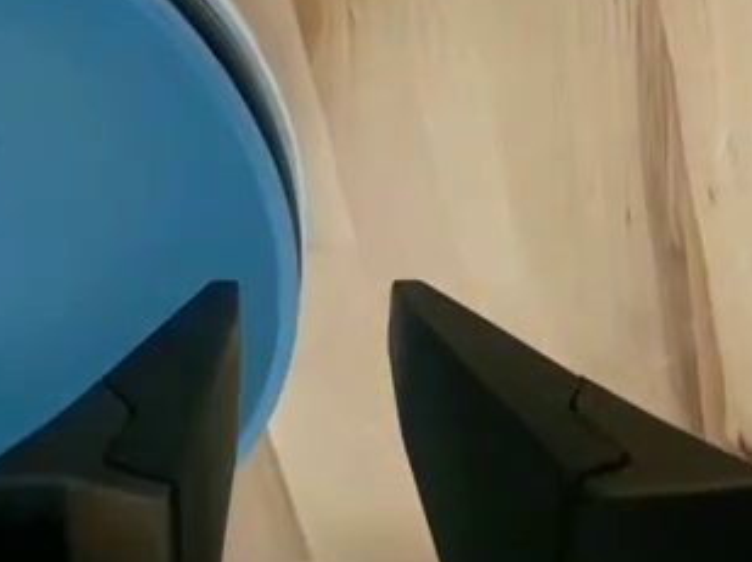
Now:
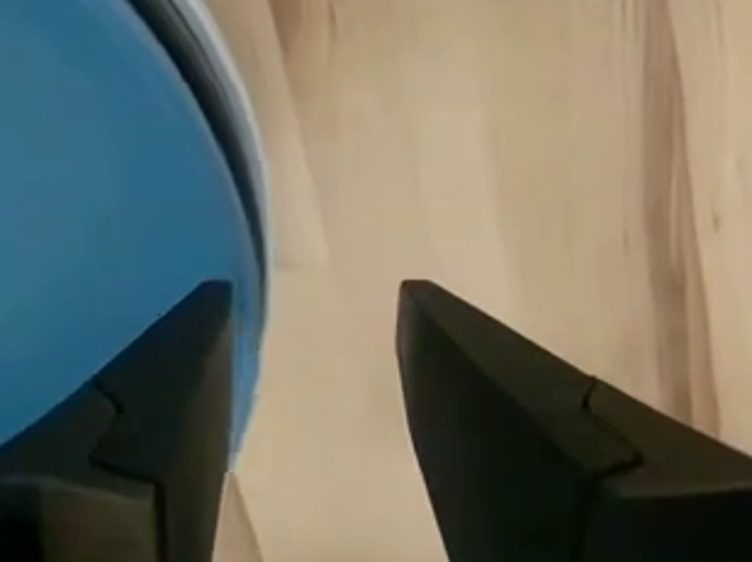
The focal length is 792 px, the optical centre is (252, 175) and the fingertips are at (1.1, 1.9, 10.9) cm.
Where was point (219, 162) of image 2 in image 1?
[263, 154]
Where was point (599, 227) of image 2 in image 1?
[603, 202]
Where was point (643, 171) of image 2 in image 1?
[641, 149]
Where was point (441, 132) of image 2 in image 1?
[454, 121]
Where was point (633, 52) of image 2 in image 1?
[627, 39]
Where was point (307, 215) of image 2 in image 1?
[334, 201]
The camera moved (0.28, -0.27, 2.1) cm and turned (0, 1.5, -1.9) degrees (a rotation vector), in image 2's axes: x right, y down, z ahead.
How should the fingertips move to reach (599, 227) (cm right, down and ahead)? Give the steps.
Same point in image 1: (603, 202)
Lens distortion: small
Without the rotation = (603, 202) rotated by (0, -1.5, 1.9) degrees = (577, 213)
Shift in x = 577 - 599 = -22 px
Pixels from centre = 577 - 252 = 325 px
Depth = (focal length * move right - pixels from centre * move ahead) / shift = (792 * 0.28 - 325 * 2.1) / (-22) = (221.76 - 682.5) / (-22) = -460.74 / (-22) = 20.9 cm
Right of the camera = (x - centre x) * depth / focal length = (599 - 252) * 20.9 / 792 = 9.2 cm
Down from the camera = (y - centre y) * depth / focal length = (227 - 175) * 20.9 / 792 = 1.4 cm
From the fingertips = (right, down, depth) - fingertips = (9.2, 1.4, 20.9) - (1.1, 1.9, 10.9) = (8.1, -0.5, 10.0) cm
If I closed now, would that point be between the fingertips? no
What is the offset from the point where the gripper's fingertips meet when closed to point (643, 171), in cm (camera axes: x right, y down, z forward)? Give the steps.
Same point in image 1: (641, 149)
Lens distortion: small
Without the rotation = (641, 149) rotated by (0, -1.5, 1.9) degrees = (616, 162)
Shift in x = 616 - 643 = -27 px
Pixels from centre = 616 - 252 = 364 px
Depth = (focal length * move right - pixels from centre * move ahead) / shift = (792 * 0.28 - 364 * 2.1) / (-27) = (221.76 - 764.4) / (-27) = -542.64 / (-27) = 20.1 cm
Right of the camera = (x - centre x) * depth / focal length = (643 - 252) * 20.1 / 792 = 9.9 cm
Down from the camera = (y - centre y) * depth / focal length = (171 - 175) * 20.1 / 792 = -0.1 cm
From the fingertips = (right, down, depth) - fingertips = (9.9, -0.1, 20.1) - (1.1, 1.9, 10.9) = (8.8, -2.0, 9.2) cm
If I closed now, would that point be between the fingertips? no
